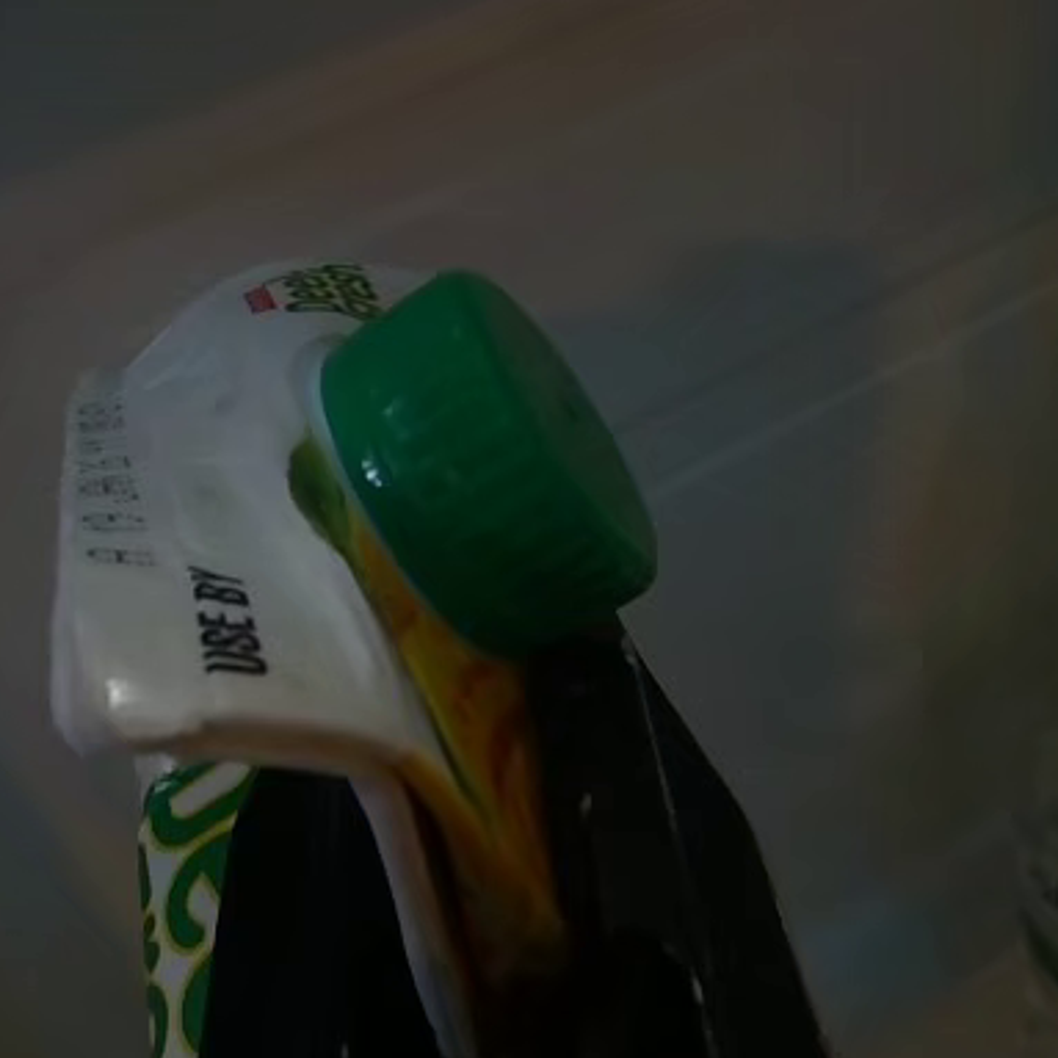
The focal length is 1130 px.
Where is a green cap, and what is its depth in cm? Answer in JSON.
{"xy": [482, 462], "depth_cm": 6.7}
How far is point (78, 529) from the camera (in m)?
0.066
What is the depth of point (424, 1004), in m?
0.064
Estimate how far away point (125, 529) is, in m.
0.066
